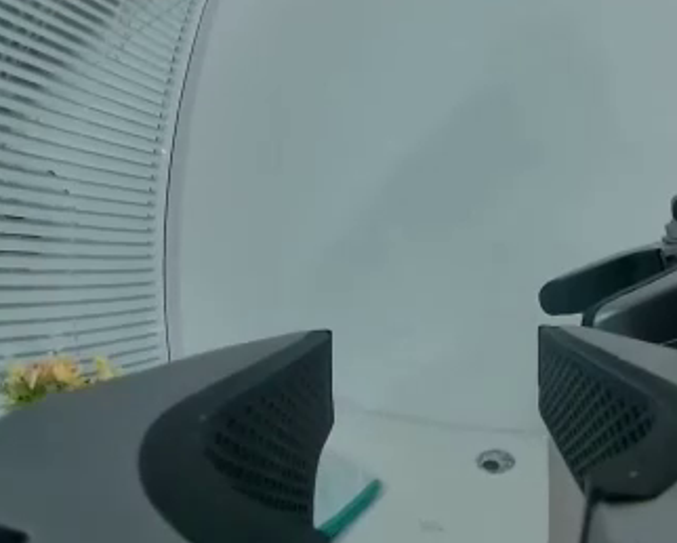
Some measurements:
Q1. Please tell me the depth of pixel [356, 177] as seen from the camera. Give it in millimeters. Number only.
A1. 701

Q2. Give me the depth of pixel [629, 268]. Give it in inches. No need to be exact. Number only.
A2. 7

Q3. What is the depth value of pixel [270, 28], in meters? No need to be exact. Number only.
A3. 0.68

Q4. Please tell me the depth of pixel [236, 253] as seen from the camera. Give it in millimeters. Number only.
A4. 731

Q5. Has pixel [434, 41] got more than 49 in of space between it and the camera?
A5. No

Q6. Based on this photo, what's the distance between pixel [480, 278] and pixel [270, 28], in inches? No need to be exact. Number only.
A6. 31

